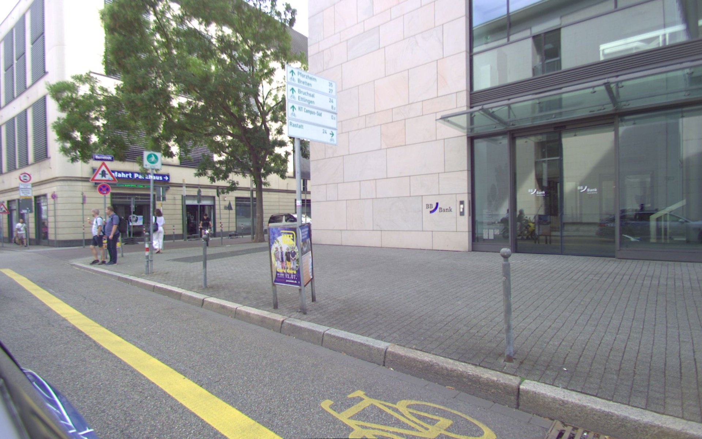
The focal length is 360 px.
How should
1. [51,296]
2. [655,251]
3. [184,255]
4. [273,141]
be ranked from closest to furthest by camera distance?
[51,296] → [655,251] → [184,255] → [273,141]

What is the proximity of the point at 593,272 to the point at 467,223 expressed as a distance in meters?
4.01

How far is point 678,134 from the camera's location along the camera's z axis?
20.4 meters

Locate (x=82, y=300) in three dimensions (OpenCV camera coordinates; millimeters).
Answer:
(-5036, 1526, 6989)

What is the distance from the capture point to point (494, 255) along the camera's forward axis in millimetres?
9844

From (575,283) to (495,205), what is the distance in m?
23.1

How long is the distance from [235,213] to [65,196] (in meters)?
12.6

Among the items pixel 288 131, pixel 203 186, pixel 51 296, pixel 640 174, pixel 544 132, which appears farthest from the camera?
pixel 203 186

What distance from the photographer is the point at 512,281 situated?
21.1ft

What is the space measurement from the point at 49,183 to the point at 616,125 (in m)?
29.5

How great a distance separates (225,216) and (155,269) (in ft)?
74.7

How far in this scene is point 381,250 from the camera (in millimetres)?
12015

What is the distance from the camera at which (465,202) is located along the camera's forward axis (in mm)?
10756

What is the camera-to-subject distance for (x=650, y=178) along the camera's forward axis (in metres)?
21.4

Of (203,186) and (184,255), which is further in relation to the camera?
(203,186)

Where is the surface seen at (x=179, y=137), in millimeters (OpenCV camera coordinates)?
(-7763, -3670, 17081)

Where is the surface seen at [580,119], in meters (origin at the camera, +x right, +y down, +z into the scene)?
(5.84, -2.39, 9.10)

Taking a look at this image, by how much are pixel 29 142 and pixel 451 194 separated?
31088 millimetres

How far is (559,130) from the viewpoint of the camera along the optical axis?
377 inches

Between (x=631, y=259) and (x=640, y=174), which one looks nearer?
(x=631, y=259)

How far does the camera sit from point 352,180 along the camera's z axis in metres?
13.6

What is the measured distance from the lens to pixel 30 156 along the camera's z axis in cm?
2683

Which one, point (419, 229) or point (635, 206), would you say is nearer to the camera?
point (635, 206)
